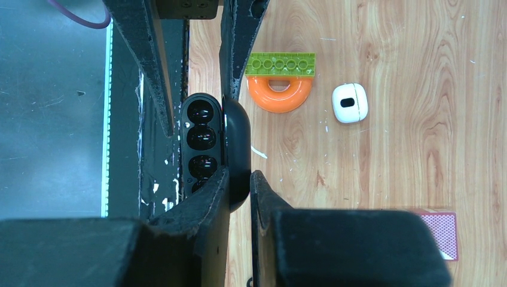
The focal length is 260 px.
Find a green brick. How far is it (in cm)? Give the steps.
Position in the image: (268, 64)
Opposite edges: (280, 52), (280, 76)
Size in the image = 76 - 52 = 24 px
Actual size ≈ 3.2 cm
Depth = focal length · actual size / size in the image = 260 · 3.2 / 24 = 34.7 cm
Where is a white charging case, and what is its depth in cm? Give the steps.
Position in the image: (349, 92)
Opposite edges: (346, 83), (353, 122)
Size in the image = √((353 - 346)² + (122 - 83)²) = 40 px
Actual size ≈ 5.4 cm
Depth = focal length · actual size / size in the image = 260 · 5.4 / 40 = 35.1 cm
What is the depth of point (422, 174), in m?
0.361
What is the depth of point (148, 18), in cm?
11.5
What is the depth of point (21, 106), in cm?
42.9
